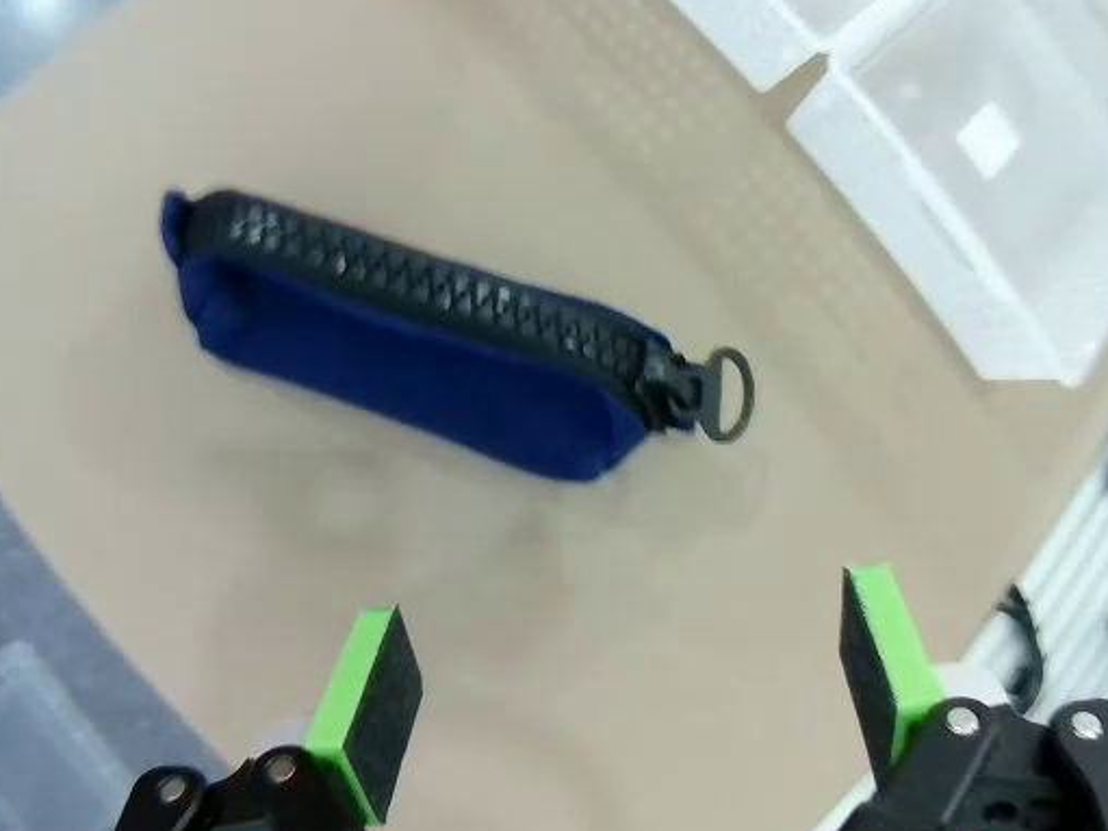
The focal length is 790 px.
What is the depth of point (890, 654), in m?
0.104
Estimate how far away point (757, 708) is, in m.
0.375
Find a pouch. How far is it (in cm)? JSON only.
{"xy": [465, 380], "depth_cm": 34.0}
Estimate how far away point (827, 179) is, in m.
0.411
